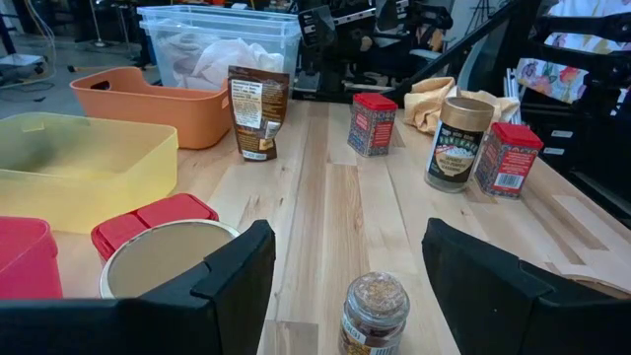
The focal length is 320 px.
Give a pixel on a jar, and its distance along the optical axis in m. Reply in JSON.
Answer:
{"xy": [374, 315], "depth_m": 0.191}

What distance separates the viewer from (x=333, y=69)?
698 millimetres

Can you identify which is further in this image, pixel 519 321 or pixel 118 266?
pixel 118 266

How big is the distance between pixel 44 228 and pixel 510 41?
0.805 meters

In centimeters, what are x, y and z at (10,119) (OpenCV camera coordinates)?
(-34.6, -6.9, 35.5)

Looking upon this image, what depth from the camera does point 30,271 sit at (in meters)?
0.193

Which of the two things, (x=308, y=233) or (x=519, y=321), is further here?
(x=308, y=233)

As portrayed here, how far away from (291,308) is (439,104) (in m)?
0.485

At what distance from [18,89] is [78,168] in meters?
3.800

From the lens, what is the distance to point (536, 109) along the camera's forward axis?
724mm

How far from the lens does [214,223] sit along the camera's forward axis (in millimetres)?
155

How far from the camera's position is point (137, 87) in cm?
54.4

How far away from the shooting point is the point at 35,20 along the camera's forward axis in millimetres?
4219

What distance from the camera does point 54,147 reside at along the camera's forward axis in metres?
0.391

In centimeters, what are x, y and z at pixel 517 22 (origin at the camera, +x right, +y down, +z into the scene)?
(40.4, -32.3, 64.3)

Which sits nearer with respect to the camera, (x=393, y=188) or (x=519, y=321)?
(x=519, y=321)

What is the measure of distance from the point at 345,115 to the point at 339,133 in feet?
0.312

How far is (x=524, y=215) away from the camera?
0.393 metres
